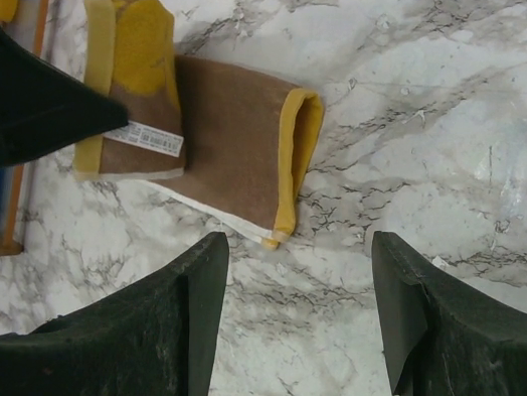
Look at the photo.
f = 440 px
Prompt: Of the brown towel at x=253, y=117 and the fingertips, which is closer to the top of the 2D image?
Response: The brown towel at x=253, y=117.

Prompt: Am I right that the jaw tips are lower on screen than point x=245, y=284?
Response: No.

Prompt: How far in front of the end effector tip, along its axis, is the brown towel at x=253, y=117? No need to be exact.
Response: Roughly 17 centimeters.

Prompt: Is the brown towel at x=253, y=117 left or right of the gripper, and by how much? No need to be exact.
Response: Left 4 centimeters.

